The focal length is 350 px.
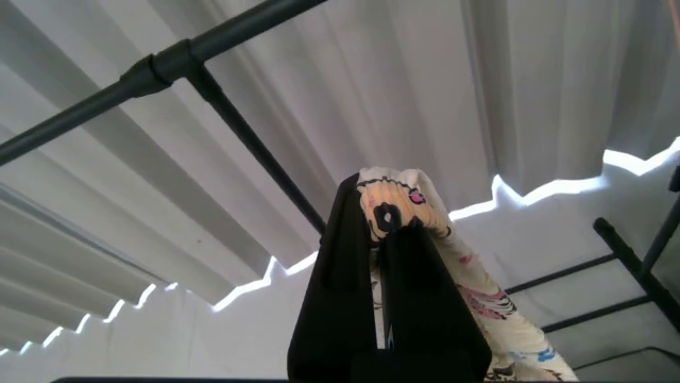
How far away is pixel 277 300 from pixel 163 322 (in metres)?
0.580

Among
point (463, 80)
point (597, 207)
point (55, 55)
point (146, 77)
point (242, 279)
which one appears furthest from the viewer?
point (242, 279)

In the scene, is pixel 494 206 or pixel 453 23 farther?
pixel 494 206

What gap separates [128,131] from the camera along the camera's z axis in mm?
942

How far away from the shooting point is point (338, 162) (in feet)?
3.750

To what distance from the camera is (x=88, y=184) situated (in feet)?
3.448

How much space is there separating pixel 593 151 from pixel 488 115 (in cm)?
40.9

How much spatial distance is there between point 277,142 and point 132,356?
4.025 ft

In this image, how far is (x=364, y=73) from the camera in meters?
0.920

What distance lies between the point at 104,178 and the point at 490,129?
119.9cm

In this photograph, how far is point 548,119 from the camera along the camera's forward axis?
3.535 ft

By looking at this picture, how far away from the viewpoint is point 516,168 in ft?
3.966

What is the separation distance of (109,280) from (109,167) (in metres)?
0.773

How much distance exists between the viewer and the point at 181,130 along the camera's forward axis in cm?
97.2

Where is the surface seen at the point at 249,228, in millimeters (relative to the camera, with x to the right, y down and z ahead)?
(-335, 130, 1327)

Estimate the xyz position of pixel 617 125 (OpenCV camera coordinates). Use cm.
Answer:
(94.1, -23.2, 116.0)

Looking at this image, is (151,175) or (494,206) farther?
(494,206)

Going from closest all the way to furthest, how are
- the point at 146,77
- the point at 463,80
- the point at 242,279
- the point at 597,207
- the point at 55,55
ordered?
the point at 146,77, the point at 55,55, the point at 463,80, the point at 597,207, the point at 242,279

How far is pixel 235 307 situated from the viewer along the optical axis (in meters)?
1.478

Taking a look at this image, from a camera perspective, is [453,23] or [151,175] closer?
[453,23]

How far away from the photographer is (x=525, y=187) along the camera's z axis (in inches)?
49.86

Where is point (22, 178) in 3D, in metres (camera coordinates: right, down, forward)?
(-0.913, -0.047, 1.006)

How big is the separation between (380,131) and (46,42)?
83.1cm
